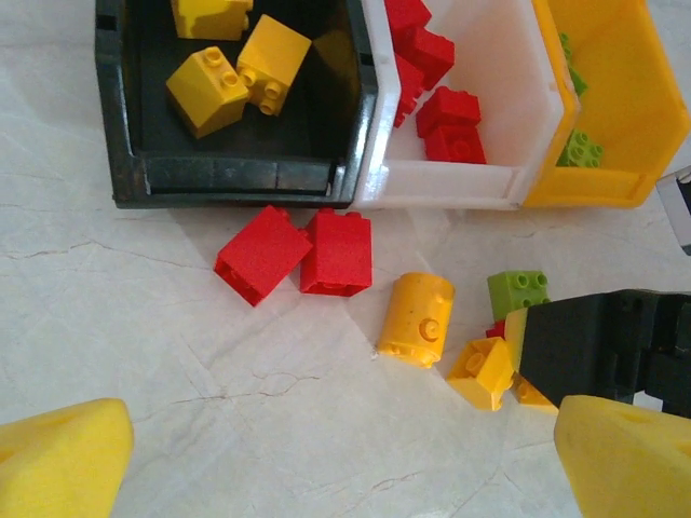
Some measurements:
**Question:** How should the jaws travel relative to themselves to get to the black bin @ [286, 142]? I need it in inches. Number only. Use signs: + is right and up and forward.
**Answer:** (-1.3, 0.9, 8.0)

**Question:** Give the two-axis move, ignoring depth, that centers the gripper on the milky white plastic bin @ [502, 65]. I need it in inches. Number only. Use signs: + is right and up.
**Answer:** (4.2, 2.6)

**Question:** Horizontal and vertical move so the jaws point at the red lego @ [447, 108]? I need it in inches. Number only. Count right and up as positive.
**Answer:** (2.8, 1.6)

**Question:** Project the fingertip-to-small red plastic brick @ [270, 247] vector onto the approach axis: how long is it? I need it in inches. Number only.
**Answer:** 4.9

